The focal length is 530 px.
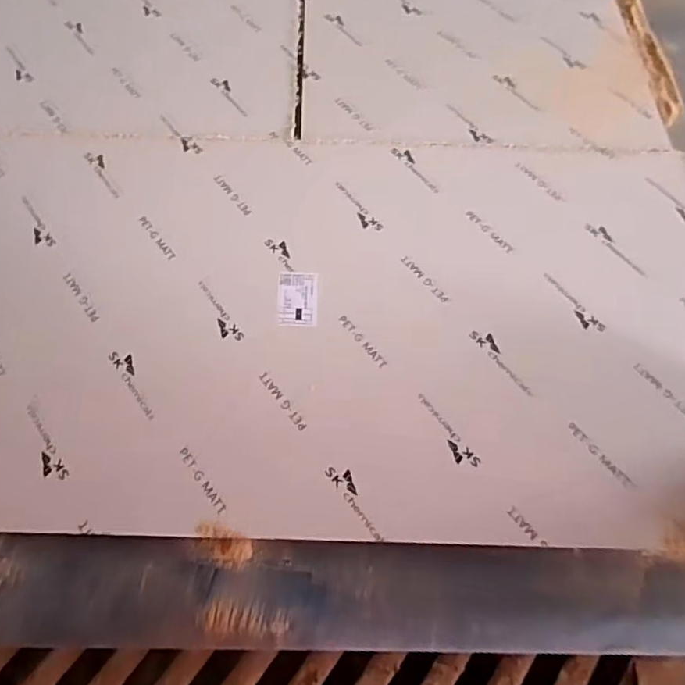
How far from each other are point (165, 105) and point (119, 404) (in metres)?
0.383

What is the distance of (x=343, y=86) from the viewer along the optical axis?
2.173ft

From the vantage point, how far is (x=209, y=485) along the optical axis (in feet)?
1.591

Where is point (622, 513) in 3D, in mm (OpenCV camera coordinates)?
(243, 145, 508)

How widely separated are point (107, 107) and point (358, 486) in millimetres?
541

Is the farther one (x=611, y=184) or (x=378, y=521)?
(x=611, y=184)

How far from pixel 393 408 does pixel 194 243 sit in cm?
27.3

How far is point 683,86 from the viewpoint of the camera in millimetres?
742

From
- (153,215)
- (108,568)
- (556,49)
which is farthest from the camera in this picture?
(556,49)

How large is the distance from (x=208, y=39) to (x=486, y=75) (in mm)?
384

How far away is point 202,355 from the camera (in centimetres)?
52.2

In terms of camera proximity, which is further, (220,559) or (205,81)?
(205,81)

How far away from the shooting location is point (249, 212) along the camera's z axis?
0.583 m

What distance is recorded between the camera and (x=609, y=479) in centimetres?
51.5

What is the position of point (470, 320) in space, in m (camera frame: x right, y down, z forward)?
(0.130, -0.025, 0.557)

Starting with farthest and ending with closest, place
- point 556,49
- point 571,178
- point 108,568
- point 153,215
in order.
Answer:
point 556,49, point 571,178, point 153,215, point 108,568

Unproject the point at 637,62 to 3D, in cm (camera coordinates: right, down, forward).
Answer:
(41.8, -39.7, 73.8)

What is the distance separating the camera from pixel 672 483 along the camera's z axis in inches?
20.47

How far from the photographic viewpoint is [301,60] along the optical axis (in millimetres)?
674

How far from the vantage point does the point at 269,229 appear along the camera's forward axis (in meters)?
0.577

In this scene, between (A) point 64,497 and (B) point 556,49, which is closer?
(A) point 64,497

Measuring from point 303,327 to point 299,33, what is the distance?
0.444 meters

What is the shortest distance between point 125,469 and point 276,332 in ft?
0.612
